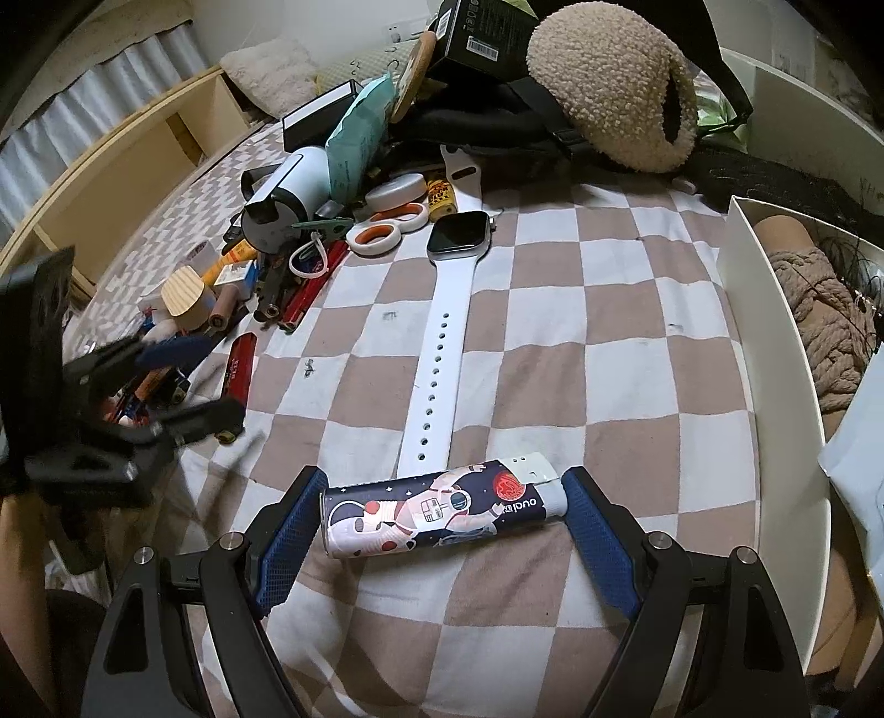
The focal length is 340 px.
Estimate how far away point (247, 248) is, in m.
0.288
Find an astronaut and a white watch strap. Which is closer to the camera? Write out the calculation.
Astronaut: at (388, 527), depth ≈ 9.7 cm
White watch strap: at (434, 395), depth ≈ 14.5 cm
Comparison: 9.7 < 14.5
Closer to the camera: astronaut
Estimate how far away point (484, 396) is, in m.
0.139
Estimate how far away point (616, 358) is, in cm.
13.1
